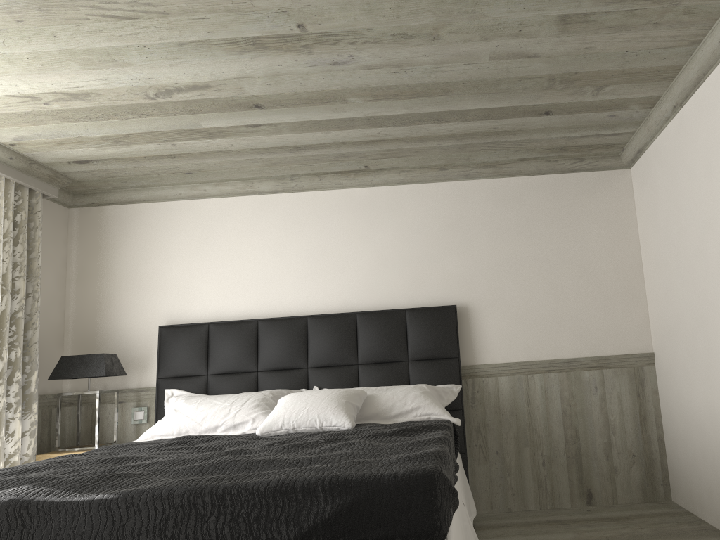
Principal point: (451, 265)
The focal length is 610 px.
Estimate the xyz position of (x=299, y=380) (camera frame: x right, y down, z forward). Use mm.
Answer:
(-1202, 905, 4822)

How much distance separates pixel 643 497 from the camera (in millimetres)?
4772

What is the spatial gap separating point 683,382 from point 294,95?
324 cm

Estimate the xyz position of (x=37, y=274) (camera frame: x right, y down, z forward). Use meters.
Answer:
(-3.06, 0.07, 4.54)

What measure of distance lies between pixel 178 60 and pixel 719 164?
3014 mm

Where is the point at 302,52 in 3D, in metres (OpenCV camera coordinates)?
(-0.78, -1.11, 3.20)

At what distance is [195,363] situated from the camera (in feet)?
16.0

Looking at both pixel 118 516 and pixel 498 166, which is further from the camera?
pixel 498 166

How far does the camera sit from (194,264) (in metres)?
5.14

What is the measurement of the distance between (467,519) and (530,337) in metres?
1.96

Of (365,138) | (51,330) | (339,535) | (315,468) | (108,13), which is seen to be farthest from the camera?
(51,330)

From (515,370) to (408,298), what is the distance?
1.05 metres

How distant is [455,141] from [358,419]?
2125 millimetres

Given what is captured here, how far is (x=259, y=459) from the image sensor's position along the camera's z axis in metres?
2.53

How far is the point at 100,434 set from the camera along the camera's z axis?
4.91 m

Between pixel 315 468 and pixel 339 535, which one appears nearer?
pixel 339 535

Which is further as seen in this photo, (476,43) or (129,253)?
(129,253)

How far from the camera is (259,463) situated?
2.49 m

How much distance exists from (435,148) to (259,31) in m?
1.92

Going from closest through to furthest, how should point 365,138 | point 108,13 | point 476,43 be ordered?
point 108,13, point 476,43, point 365,138

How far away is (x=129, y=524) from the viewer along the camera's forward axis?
2.03 meters

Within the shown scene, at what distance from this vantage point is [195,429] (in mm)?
4234

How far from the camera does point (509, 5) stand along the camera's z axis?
2.91 meters
